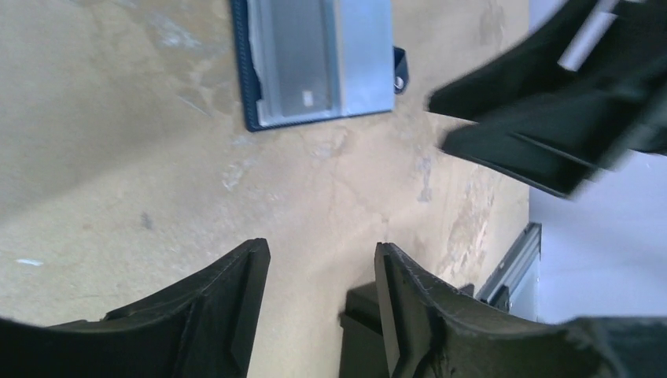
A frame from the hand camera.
<question>whether the spot at pixel <200, 256> is farther from the viewer than the spot at pixel <80, 309>
[1] Yes
[2] No</question>
<answer>[1]</answer>
<question>Give me the range from the camera to the spot at pixel <86, 57>.
[1] 1.8 in
[2] 6.6 in
[3] 3.5 in</question>
<answer>[2]</answer>
<question>Along the viewing direction, how far away is the spot at pixel <499, 39>?
[1] 11.3 in
[2] 19.1 in
[3] 4.0 in
[4] 6.7 in</question>
<answer>[2]</answer>
<question>What's the z-distance of the spot at pixel <585, 166> from the camera?
[1] 15.2 in
[2] 29.8 in
[3] 7.7 in</question>
<answer>[3]</answer>
<question>What is the depth value of the spot at pixel <399, 169>?
[1] 50.3 in
[2] 7.7 in
[3] 26.8 in
[4] 14.3 in</question>
<answer>[4]</answer>
<question>How far is the spot at pixel <301, 212> from where the picture was taken?
[1] 11.0 in
[2] 7.0 in</question>
<answer>[1]</answer>
